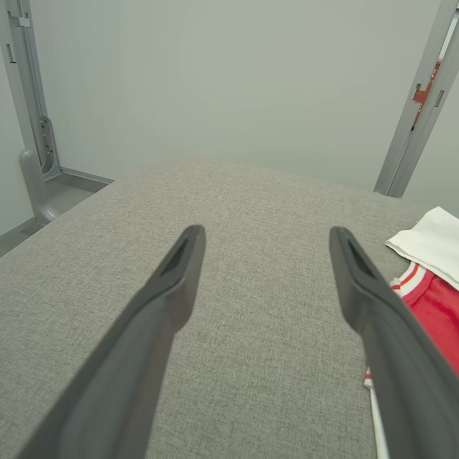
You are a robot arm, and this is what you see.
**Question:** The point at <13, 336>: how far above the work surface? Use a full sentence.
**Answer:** Measured up from the work surface, the point at <13, 336> is at 0.0 cm.

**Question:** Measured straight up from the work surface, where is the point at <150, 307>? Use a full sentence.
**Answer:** Measured up from the work surface, the point at <150, 307> is at 14.4 cm.

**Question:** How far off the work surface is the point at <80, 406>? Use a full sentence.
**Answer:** Measured up from the work surface, the point at <80, 406> is at 14.5 cm.

